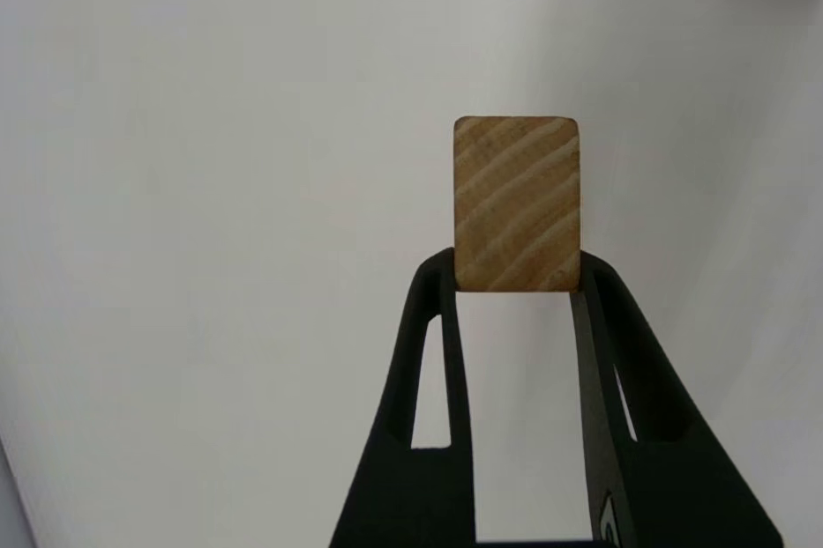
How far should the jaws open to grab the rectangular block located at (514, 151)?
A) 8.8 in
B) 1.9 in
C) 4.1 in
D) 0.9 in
D
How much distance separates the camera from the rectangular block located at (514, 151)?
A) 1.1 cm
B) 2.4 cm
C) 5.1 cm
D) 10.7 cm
D
